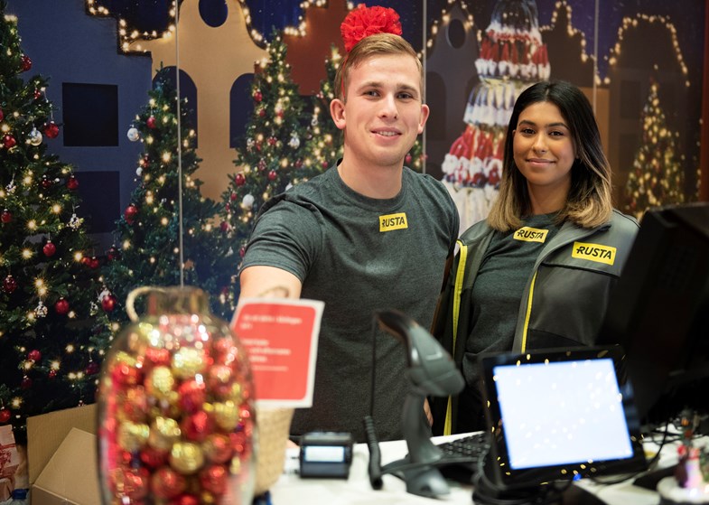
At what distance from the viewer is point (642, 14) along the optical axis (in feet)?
18.4

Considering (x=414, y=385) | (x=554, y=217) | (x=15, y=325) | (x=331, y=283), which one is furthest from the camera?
(x=15, y=325)

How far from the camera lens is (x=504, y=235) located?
7.91ft

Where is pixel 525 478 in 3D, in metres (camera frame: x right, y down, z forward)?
(0.31, 0.40, 1.43)

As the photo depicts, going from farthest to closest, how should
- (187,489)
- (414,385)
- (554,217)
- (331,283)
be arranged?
(554,217)
(331,283)
(414,385)
(187,489)

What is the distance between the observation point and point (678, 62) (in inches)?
235

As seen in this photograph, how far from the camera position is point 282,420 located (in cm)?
136

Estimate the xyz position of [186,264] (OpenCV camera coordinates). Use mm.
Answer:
(-729, 51, 3451)

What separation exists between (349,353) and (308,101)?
2.14m

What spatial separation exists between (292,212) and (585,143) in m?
0.96

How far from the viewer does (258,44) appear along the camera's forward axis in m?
3.65

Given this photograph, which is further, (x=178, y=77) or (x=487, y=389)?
(x=178, y=77)

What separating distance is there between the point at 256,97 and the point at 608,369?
247 cm

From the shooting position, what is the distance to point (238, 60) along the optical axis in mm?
3578

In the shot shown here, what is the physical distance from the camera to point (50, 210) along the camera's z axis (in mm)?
3023

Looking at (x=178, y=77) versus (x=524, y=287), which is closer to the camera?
(x=524, y=287)

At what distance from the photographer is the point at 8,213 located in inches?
115

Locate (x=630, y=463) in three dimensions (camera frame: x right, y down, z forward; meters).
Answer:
(0.53, 0.40, 1.52)

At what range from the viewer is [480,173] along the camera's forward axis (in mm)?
4617

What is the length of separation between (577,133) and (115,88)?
1863 mm

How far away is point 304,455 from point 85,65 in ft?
7.12

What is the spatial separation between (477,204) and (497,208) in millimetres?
2156

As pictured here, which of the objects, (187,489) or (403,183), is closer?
(187,489)
